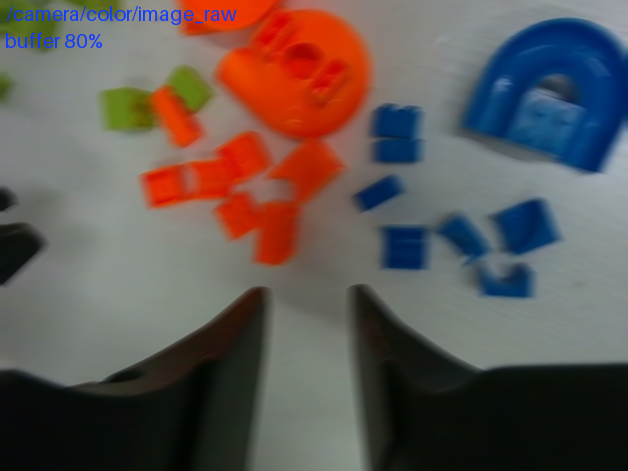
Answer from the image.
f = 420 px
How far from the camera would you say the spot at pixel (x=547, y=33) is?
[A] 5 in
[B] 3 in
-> A
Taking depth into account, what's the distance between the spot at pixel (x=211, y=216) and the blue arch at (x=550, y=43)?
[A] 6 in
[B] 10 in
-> A
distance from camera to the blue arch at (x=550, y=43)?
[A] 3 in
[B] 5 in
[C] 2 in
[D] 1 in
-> B
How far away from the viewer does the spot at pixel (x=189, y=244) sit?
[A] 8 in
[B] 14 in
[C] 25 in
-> A
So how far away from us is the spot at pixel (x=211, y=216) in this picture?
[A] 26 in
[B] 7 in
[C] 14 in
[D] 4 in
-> B
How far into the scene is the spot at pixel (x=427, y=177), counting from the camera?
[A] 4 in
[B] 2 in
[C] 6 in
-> C
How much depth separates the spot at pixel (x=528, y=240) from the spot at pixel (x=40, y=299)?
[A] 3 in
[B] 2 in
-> A
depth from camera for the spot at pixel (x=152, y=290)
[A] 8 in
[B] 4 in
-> A
